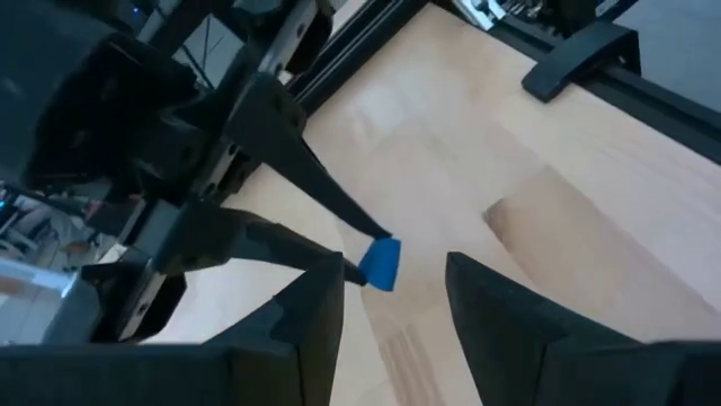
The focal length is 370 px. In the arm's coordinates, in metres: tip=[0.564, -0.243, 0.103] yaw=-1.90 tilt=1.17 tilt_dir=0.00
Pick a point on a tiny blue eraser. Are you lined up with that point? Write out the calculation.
Tiny blue eraser: pixel (381, 258)
Where the gripper would land if lowered straight down: (513, 355)
Gap right in the image ~ -0.016 m
Gap up in the image ~ 0.018 m
Image right, in the arm's axes = (cos(yaw), sin(yaw)) = (cos(-1.90), sin(-1.90)) = (-0.323, -0.946)
Image up, in the arm's axes = (-sin(yaw), cos(yaw)) = (0.946, -0.323)
Move = gap right * image right + gap up * image up = -0.016 * (-0.323, -0.946) + 0.018 * (0.946, -0.323) = (0.022, 0.009) m
Target = tip + move = (0.564, -0.243) + (0.022, 0.009) = (0.586, -0.234) m
Distance to move = sqrt(0.022**2 + 0.009**2) = 0.024 m
Lined up (within 0.02 m)? 0.024 >= 0.02, so no
